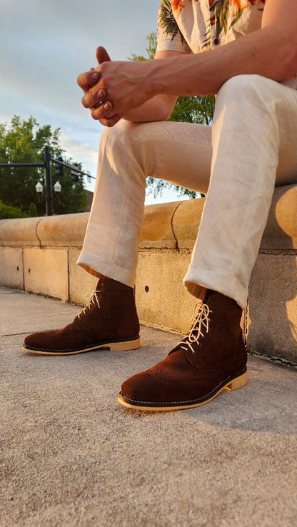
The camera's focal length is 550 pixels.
1. Estimate the brown suede boot at (195, 362)'s real width, not how big it looks in the image.
Best guess: 0.122m.
2. Measure longest side of the brown suede boot at (195, 362).
I make the brown suede boot at (195, 362) about 0.267m.
